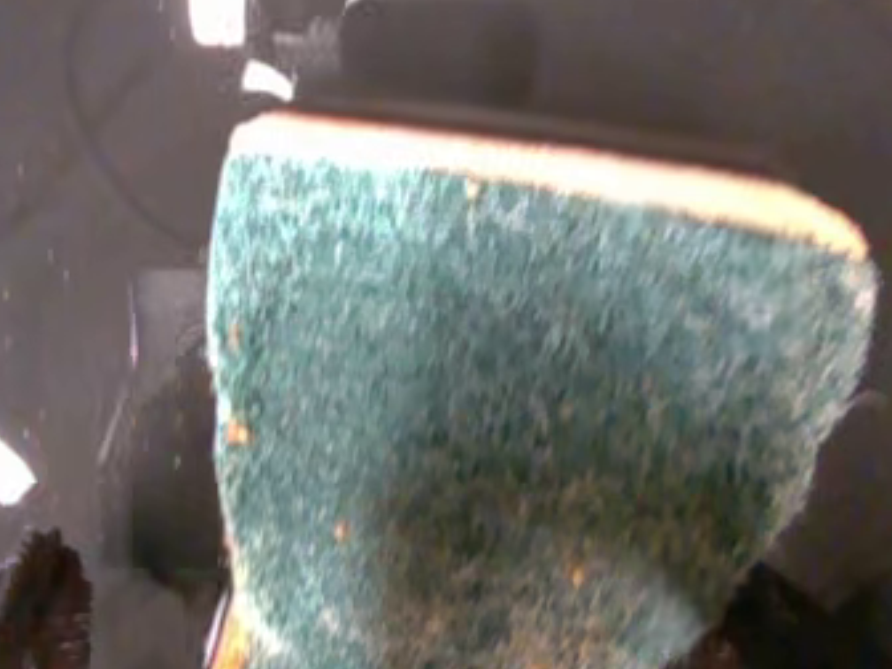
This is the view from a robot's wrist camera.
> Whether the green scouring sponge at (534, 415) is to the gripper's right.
Yes.
